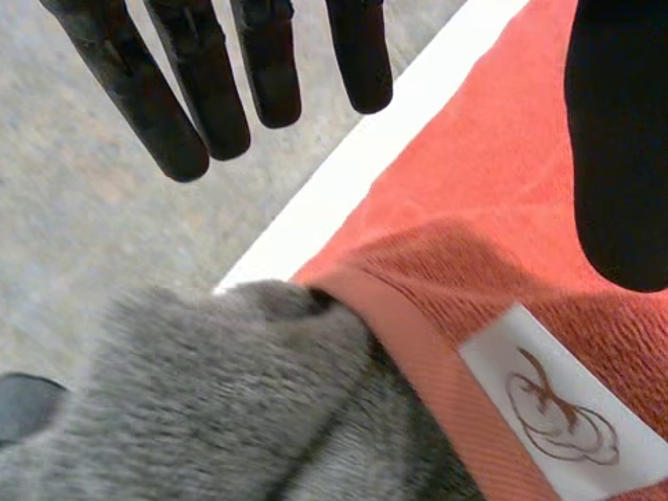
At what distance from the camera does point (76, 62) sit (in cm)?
49.1

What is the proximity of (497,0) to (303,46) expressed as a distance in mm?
226

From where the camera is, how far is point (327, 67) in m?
0.577

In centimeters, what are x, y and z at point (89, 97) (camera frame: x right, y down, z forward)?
(-22.3, -14.0, 50.2)

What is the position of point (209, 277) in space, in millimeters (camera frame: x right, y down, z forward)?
(-135, 29, 597)

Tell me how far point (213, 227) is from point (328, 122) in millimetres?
169

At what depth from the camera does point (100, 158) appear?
520 mm

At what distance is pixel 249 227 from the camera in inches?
23.48

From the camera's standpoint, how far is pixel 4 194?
1.643 ft

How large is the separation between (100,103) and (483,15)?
0.413 metres

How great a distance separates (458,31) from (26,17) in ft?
1.418

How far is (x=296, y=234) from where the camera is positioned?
1.880 ft

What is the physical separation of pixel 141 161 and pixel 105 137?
0.038 metres

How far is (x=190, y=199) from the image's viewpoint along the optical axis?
0.563 meters

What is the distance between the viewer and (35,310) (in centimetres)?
54.2

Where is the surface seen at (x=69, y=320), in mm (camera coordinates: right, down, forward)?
(-266, 71, 557)

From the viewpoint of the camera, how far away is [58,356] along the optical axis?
1.853ft

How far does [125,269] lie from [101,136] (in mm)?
134
